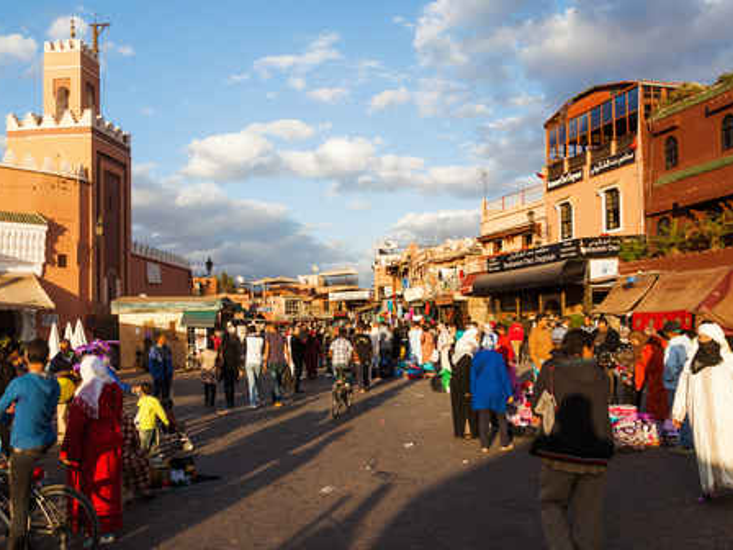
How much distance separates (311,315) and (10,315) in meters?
37.2

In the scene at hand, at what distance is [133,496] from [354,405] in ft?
28.2

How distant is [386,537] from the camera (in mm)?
5976

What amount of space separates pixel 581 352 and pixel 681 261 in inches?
859

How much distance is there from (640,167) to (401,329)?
11.8 m

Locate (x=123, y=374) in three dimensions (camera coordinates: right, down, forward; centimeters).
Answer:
(-956, 390, 2747)

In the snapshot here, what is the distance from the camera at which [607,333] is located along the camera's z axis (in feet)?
46.2

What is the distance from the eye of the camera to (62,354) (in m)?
11.7

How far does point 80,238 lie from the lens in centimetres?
3110

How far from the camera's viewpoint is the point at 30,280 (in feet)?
90.2

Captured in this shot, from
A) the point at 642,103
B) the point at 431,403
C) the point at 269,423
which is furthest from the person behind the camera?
the point at 642,103

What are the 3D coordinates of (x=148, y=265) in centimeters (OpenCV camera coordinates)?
(-1292, -53, 4133)

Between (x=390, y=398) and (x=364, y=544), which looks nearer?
(x=364, y=544)

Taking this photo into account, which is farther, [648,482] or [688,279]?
[688,279]

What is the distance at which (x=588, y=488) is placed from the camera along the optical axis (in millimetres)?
4769

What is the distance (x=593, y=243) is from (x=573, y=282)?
1883 millimetres

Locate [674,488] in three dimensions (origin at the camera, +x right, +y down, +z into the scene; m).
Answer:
(3.20, 2.22, 7.48)

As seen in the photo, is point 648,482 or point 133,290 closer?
point 648,482

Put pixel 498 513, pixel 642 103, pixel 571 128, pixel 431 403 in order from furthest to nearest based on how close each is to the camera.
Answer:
pixel 571 128 > pixel 642 103 > pixel 431 403 > pixel 498 513

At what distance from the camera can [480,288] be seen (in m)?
36.4

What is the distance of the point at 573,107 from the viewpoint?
34.2m

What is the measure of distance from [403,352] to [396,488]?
776 inches

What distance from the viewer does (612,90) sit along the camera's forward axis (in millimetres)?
31229
